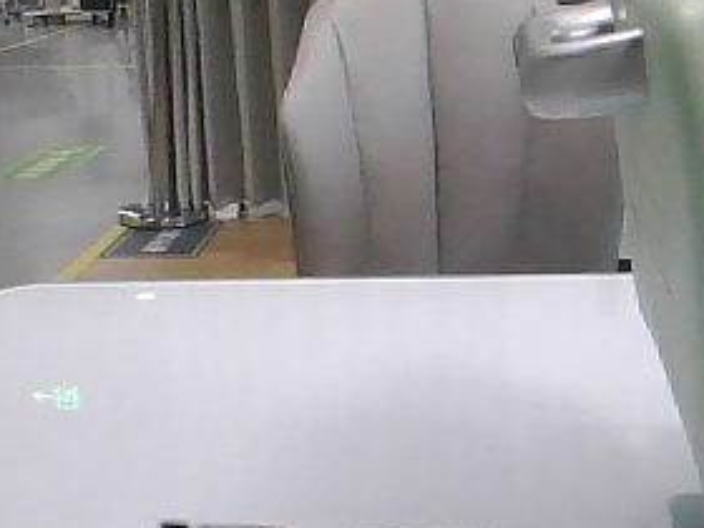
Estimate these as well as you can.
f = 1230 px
(1) depth from camera for point (302, 297)
I need it in mm.
Solution: 881 millimetres, roughly.
(2) Is point (416, 348) nearer the camera than point (453, 59) is?
Solution: Yes.
(3) I'd like the distance from the camera to point (308, 174). I need it in mm.
Solution: Its depth is about 1627 millimetres.
(4) Find the distance between point (614, 461) and the camera. I need it in mm.
Solution: Looks like 605 millimetres.
(5) 2000 millimetres — is point (51, 423) closer than that to the camera?
Solution: Yes.
(6) Has point (418, 330) got more than 430 millimetres of space between it and the camera?
Solution: Yes.
(7) Measure how far point (418, 330) and point (51, 423) are from each other. I need it in mm.
Solution: Roughly 249 millimetres.
